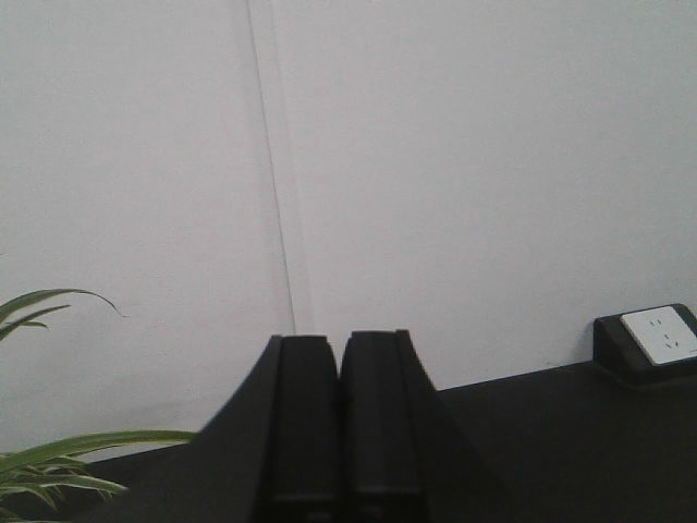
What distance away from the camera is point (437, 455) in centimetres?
7.9

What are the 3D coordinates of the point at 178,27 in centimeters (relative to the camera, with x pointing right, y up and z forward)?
(-18.6, 24.2, 62.4)

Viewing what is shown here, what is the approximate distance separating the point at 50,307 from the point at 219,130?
29.3 cm

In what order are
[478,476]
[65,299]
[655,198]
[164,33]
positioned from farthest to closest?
[655,198] > [65,299] > [164,33] > [478,476]

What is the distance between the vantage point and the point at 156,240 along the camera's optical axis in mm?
666

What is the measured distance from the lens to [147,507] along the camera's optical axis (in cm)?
6.5

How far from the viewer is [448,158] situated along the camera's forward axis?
716 mm

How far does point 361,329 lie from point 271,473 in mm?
703

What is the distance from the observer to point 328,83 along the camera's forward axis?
66.7cm

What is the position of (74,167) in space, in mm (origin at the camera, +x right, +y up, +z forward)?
(-311, 81, 633)

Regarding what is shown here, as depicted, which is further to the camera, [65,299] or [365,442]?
[65,299]

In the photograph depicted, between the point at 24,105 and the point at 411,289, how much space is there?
52.7 cm

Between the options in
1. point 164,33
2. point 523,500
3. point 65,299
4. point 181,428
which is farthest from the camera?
point 181,428

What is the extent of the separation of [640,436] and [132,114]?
2.337ft

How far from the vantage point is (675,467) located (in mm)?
580

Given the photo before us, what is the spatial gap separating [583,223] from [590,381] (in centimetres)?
22.5

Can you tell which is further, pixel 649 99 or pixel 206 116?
pixel 649 99

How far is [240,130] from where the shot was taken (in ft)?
2.159

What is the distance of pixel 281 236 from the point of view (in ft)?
2.272

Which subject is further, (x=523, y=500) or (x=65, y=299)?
(x=65, y=299)

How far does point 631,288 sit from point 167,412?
69.1cm

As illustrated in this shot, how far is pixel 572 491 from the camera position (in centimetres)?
56.4

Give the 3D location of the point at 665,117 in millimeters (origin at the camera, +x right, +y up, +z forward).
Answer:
(463, 168, 763)
